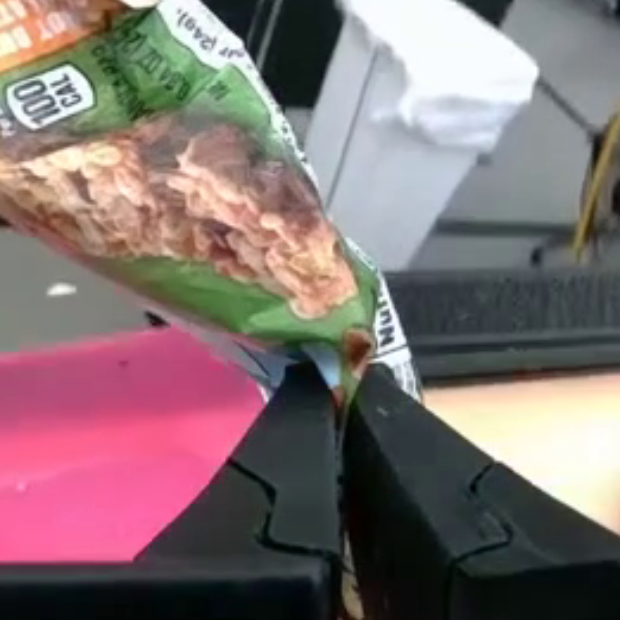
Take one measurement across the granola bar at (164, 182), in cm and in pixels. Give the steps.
True span: about 3.4 cm
Edge pixels: (81, 262), (264, 86)
Apparent span = sqrt((264 - 81)^2 + (262 - 86)^2) = 254 px
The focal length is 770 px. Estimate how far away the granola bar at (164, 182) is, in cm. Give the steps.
Distance = focal length * true span / apparent span = 770 * 3.4 / 254 = 10.3 cm
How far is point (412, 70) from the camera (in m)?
1.43
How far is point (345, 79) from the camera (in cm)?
166.6
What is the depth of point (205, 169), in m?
0.10
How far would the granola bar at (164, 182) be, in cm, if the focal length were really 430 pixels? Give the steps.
Distance = focal length * true span / apparent span = 430 * 3.4 / 254 = 5.8 cm
